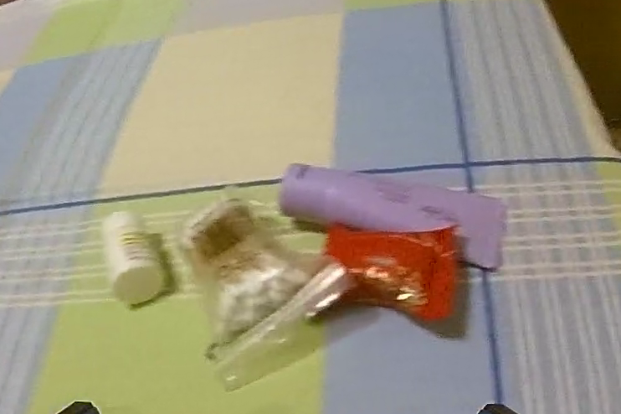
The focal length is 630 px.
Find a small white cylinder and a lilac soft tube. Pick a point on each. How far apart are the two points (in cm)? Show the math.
Small white cylinder: pixel (129, 253), depth: about 30.5 cm
Lilac soft tube: pixel (315, 193), depth: about 30.7 cm
Offset across the image: about 9.6 cm
Depth offset = 30.7 - 30.5 = 0.2 cm
Straight-line distance = sqrt(offset across the image^2 + depth offset^2) = sqrt(9.6^2 + 0.2^2) = 9.6 cm
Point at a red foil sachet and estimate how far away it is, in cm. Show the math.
Location: (408, 272)
Opposite edges: (349, 273), (456, 274)
Apparent size = sqrt((456 - 349)^2 + (274 - 273)^2) = 107 px
True size: about 4.7 cm
Distance = focal length * true size / apparent size = 630 * 4.7 / 107 = 27.7 cm
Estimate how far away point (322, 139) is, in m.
0.364
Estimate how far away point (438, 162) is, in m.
0.335
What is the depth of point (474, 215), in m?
0.303
